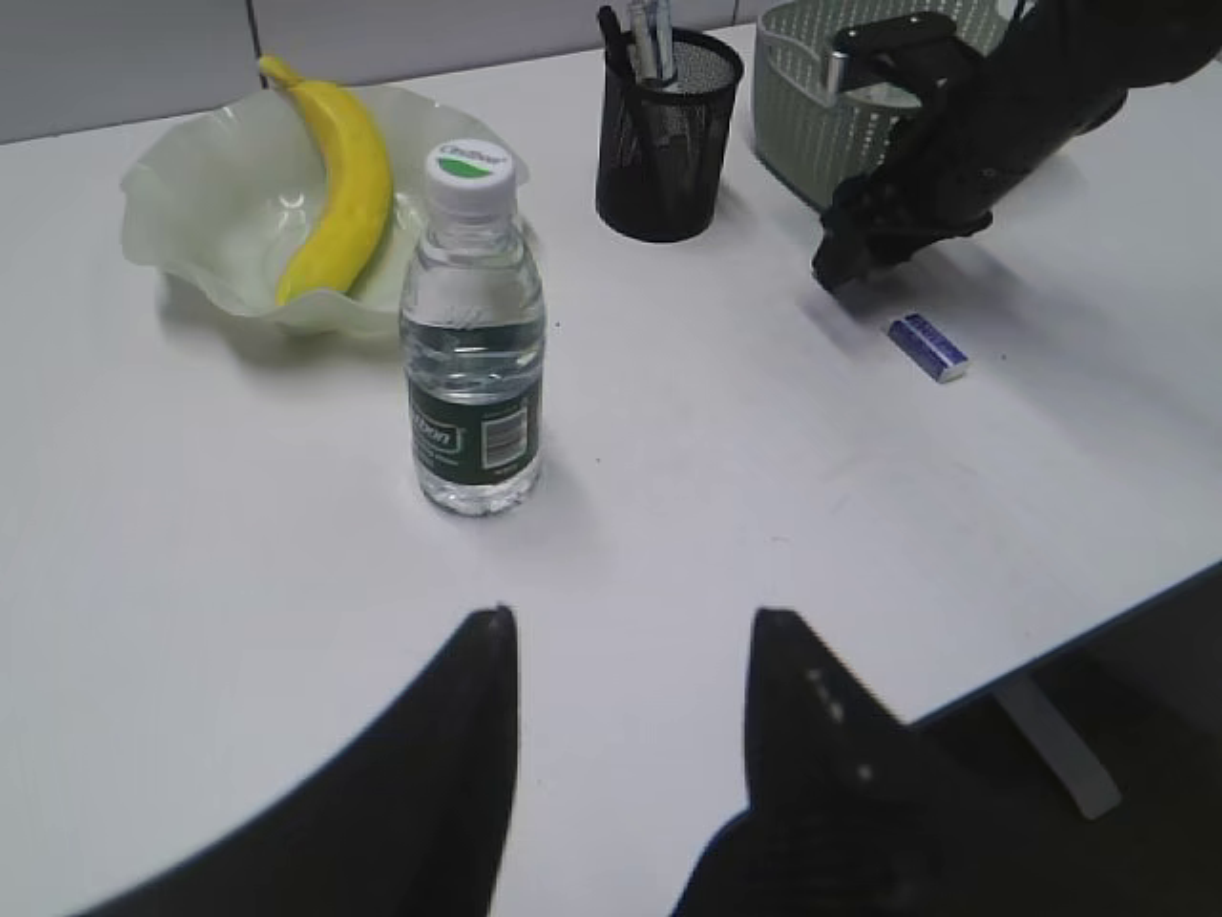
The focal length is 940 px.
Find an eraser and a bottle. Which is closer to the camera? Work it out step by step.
Eraser: pixel (913, 335), depth ≈ 52.9 cm
Bottle: pixel (472, 323), depth ≈ 35.2 cm
Compare the depths: 35.2 < 52.9
Answer: bottle
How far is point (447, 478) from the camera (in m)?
0.410
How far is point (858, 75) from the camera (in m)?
0.448
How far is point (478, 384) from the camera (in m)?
0.368
